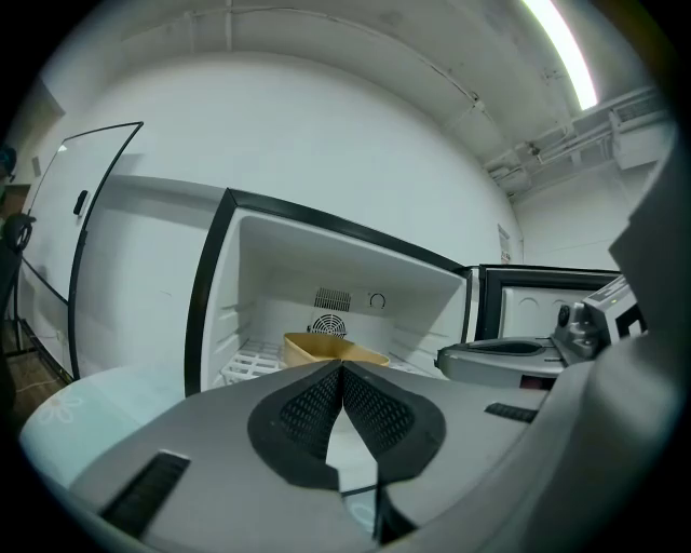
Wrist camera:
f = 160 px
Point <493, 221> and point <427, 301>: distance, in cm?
194.5
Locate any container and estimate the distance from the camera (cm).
<329, 349>, 29.2 cm
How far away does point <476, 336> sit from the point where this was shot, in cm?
21.6
